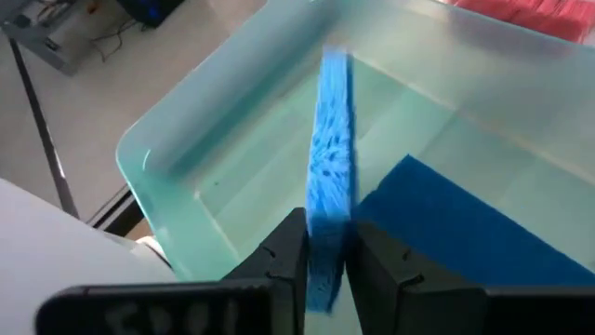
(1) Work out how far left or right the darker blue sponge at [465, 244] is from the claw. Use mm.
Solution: right by 72 mm
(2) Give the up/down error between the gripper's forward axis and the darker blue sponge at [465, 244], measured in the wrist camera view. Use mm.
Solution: down by 30 mm
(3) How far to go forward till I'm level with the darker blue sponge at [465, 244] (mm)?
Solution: 32 mm
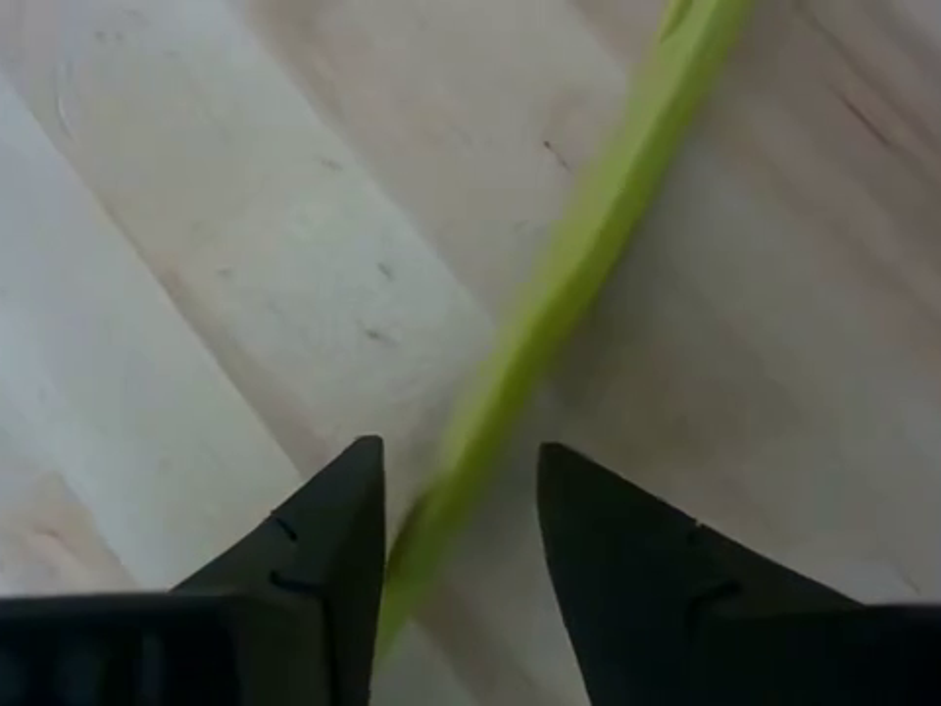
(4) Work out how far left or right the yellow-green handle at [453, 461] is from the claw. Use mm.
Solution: left by 3 mm
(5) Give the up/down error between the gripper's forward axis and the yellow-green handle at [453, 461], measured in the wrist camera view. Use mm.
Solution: up by 3 mm
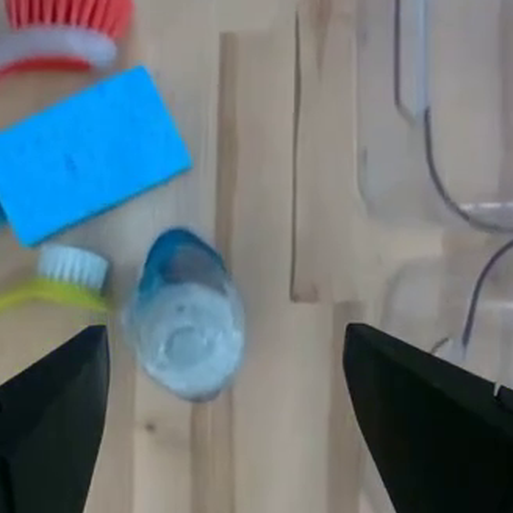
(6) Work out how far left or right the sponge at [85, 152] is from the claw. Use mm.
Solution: left by 70 mm
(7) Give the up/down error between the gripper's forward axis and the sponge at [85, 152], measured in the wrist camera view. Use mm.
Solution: up by 17 mm
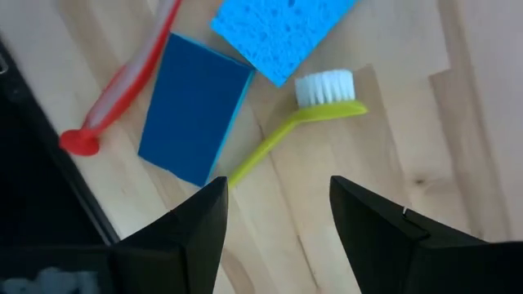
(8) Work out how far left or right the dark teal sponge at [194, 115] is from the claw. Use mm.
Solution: left by 61 mm
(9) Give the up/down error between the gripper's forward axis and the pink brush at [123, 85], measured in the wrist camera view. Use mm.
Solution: up by 29 mm
